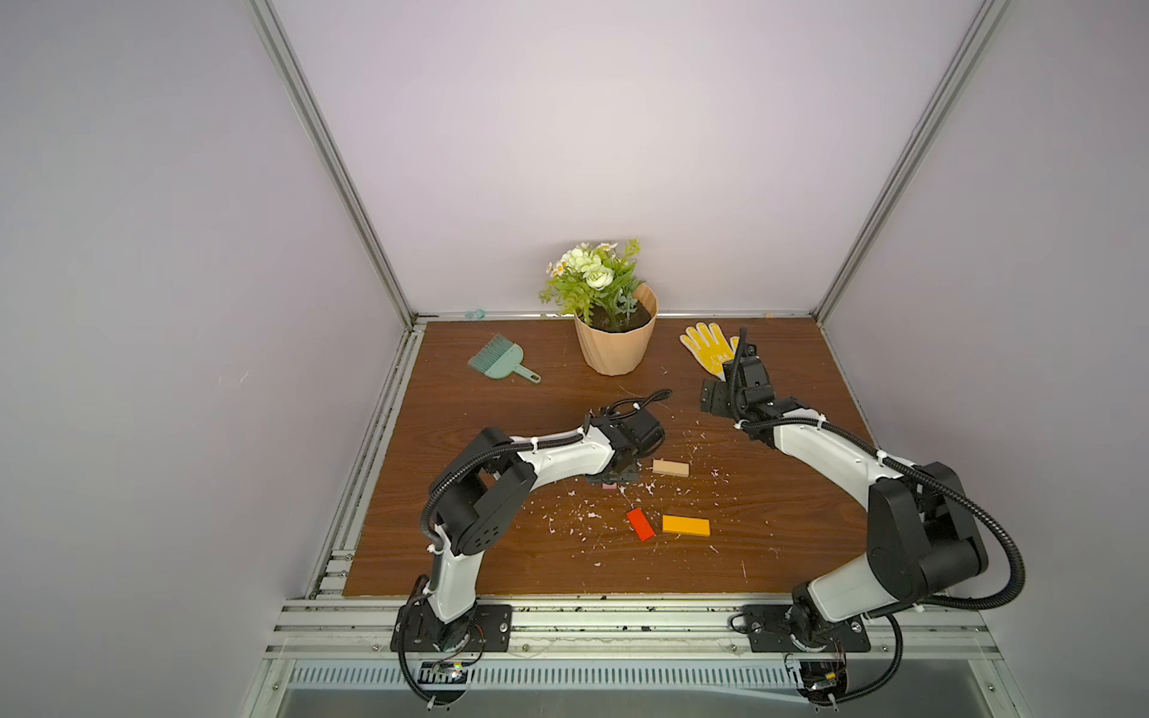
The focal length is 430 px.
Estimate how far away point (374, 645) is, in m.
0.736
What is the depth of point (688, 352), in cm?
115.2
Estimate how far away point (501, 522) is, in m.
0.507
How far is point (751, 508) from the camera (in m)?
0.888
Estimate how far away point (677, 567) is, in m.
0.811
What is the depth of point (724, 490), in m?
0.912
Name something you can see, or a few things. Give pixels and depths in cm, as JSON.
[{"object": "red block", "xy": [640, 523], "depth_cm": 86.1}, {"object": "right natural wooden block", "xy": [674, 468], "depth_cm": 93.2}, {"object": "yellow block", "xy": [683, 524], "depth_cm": 85.7}, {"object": "artificial green white plant", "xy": [604, 289], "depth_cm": 87.6}, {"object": "aluminium front rail frame", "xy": [546, 630], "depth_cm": 76.6}]
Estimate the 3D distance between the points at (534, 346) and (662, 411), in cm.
38.3
